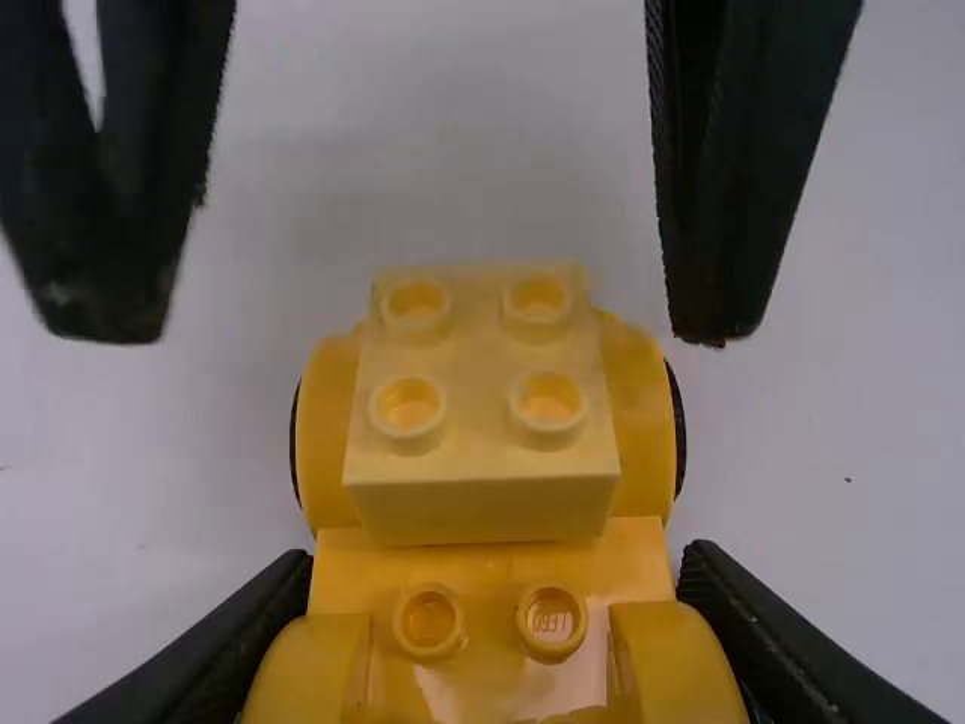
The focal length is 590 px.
Depth aside, aligning with the pale block seen at 483,506 needs a move of 0 centimetres left and 3 centimetres up.
The chassis seen at 483,567 lies roughly 2 centimetres from the fingertips.
